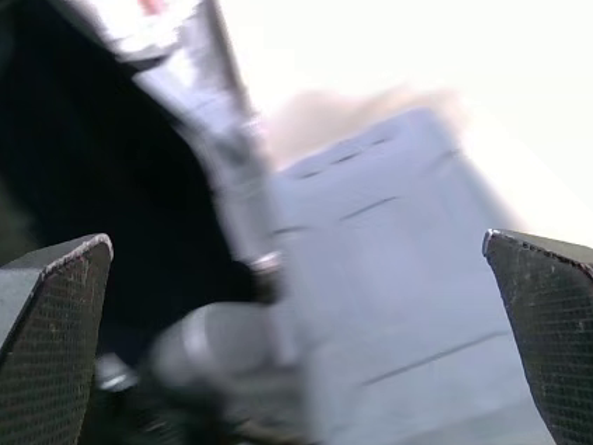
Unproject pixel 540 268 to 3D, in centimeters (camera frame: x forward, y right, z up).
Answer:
(8.8, 3.8, -0.7)

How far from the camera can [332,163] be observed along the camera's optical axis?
1.119 ft

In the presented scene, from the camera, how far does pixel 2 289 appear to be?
0.225 ft

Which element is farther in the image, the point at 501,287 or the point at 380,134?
the point at 380,134

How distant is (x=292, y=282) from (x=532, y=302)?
0.223 m

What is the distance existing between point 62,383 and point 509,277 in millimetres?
75

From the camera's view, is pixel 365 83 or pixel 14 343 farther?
pixel 365 83

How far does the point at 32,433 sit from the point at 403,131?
292mm

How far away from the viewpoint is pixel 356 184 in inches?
12.72

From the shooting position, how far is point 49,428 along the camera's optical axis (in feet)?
0.229

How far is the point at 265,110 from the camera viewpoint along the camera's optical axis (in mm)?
534

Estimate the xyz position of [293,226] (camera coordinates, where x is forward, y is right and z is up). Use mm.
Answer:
(331, -2, -3)

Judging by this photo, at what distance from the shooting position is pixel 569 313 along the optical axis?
0.263 ft

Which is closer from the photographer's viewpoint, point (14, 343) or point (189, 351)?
point (14, 343)

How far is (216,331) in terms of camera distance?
445mm

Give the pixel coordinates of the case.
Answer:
[404,305]

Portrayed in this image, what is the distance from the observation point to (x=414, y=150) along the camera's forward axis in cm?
31.9

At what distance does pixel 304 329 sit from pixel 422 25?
0.960 ft
